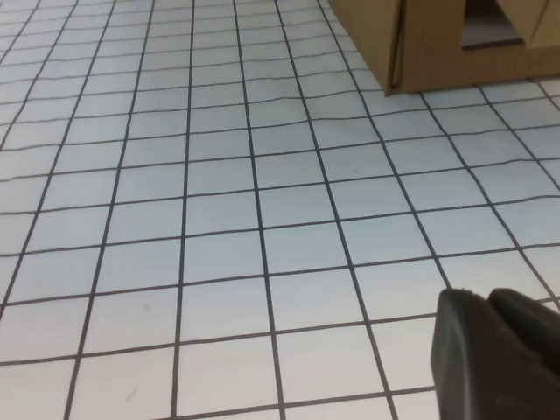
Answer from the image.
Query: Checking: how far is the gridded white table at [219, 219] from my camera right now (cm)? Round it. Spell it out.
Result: Thirty-one centimetres
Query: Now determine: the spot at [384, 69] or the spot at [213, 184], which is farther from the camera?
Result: The spot at [384, 69]
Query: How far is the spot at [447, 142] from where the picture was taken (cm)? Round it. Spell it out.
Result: Thirty-six centimetres
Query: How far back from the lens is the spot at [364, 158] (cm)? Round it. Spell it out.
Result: Thirty-five centimetres
